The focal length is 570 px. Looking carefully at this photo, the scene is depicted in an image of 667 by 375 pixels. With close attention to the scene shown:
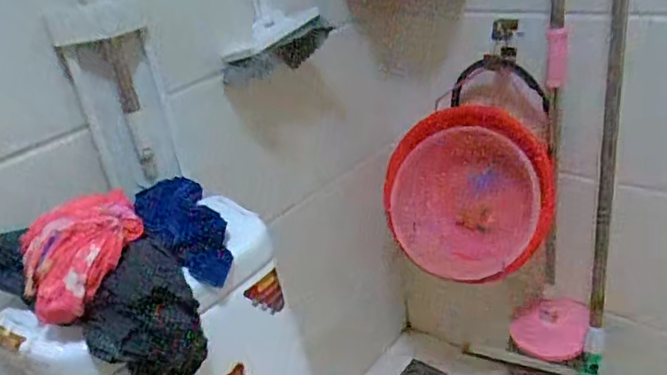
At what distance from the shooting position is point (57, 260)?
1.880 ft

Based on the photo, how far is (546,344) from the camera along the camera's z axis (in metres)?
1.114

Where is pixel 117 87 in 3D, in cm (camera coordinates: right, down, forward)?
(-28.6, -13.3, 75.1)

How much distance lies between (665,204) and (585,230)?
190 millimetres

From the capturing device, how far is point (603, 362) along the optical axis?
110.2cm

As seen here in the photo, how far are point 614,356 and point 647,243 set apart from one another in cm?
24.6

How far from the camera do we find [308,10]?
36.09 inches

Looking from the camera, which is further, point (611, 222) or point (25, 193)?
point (611, 222)

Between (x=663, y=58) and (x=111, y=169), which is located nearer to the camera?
(x=663, y=58)

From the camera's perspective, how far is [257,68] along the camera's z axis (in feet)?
3.239

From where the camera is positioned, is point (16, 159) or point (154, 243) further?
point (16, 159)

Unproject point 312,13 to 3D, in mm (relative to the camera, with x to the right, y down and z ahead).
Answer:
(-33, -282, 915)

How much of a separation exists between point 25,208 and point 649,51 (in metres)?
0.844

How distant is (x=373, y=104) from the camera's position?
1.090 metres

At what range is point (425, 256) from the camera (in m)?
1.096

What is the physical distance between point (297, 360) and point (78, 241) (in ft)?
1.510

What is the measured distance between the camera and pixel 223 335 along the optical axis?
0.879 m

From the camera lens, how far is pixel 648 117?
0.812 meters

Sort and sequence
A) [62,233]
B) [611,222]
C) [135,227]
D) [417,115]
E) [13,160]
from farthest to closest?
[417,115], [611,222], [13,160], [135,227], [62,233]

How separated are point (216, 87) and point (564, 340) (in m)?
0.812

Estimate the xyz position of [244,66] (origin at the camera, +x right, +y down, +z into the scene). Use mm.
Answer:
(-152, -208, 974)

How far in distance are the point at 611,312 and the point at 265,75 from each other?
0.780 m

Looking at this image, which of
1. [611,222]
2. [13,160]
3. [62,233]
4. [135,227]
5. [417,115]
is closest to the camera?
[62,233]
